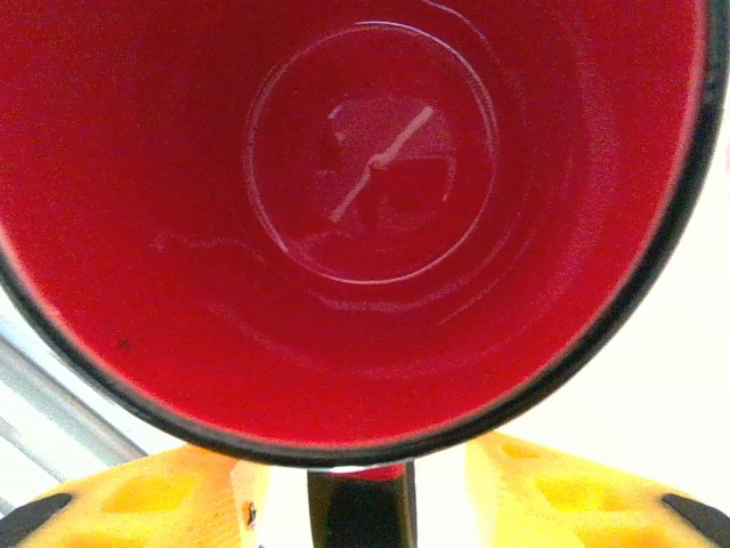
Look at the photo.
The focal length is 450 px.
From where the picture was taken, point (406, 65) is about 122mm away.
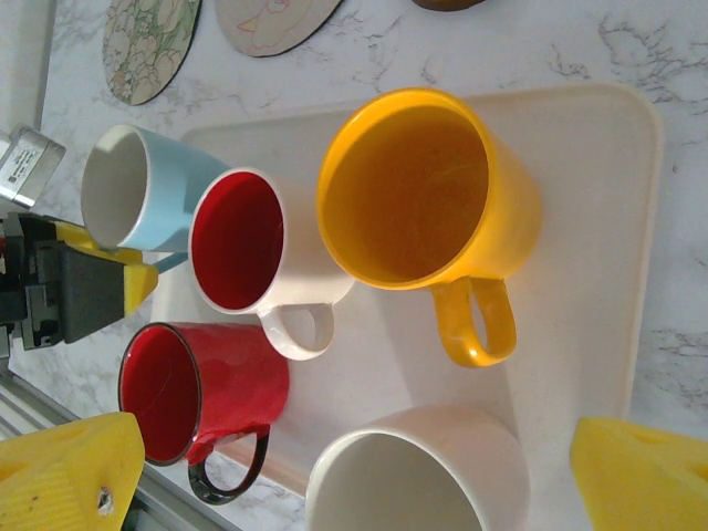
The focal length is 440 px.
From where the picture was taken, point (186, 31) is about 425mm away.
